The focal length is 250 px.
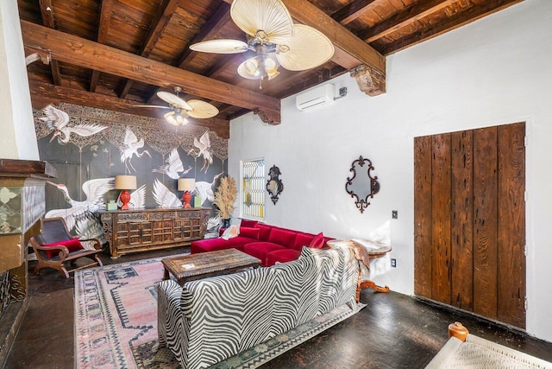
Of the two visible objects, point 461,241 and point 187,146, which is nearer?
point 461,241

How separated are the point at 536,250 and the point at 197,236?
563 cm

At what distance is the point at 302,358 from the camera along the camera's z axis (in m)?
2.05

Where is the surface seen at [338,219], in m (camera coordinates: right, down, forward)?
(1.03, 0.57, 4.11)

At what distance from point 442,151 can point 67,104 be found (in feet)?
21.3

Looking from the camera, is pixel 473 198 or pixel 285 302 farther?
pixel 473 198

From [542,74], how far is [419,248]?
6.97ft

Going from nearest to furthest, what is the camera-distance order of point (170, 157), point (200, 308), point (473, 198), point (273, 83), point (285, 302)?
point (200, 308) → point (285, 302) → point (473, 198) → point (273, 83) → point (170, 157)

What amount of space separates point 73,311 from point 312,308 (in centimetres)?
189

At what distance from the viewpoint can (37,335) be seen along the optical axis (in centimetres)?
130

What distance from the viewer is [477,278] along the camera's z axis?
8.90 ft

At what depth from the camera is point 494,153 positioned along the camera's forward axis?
261cm

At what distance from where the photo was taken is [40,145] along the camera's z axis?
4.67 m

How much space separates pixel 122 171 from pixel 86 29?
3128 mm

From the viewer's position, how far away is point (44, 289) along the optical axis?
3.31 metres

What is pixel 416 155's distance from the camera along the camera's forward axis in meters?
3.18

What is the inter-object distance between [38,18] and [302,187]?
4.26m

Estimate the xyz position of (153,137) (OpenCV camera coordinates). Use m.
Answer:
(-2.88, -1.10, 5.90)

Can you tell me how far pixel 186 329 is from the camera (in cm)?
174

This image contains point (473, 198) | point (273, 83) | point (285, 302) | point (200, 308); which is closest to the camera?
point (200, 308)

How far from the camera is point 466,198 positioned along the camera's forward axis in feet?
9.21

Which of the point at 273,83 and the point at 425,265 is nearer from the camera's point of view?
the point at 425,265

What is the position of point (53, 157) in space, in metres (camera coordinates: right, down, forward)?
(-4.28, -0.51, 4.80)
